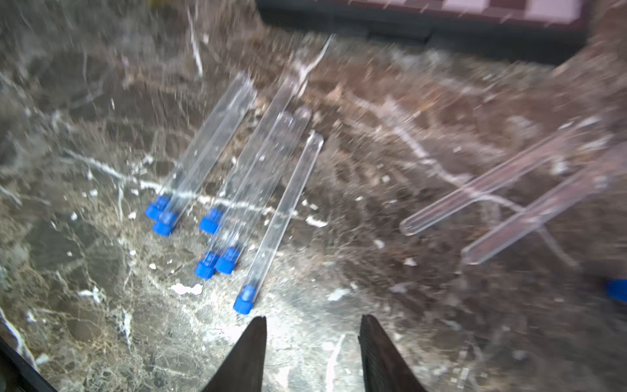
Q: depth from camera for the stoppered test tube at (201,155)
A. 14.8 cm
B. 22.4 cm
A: B
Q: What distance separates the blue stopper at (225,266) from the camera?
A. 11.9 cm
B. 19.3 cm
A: B
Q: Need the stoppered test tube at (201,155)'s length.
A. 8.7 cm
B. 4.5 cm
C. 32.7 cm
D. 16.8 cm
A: D
